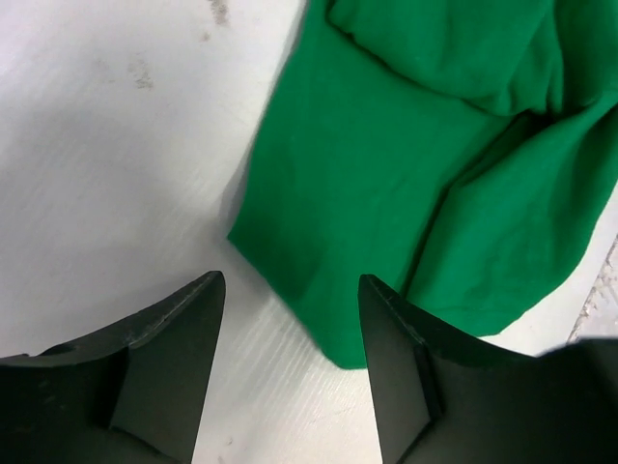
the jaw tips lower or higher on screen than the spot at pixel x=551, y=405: higher
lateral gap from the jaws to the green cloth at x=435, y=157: right by 0.075 m
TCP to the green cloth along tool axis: 0.080 m
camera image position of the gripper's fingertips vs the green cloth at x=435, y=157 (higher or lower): lower
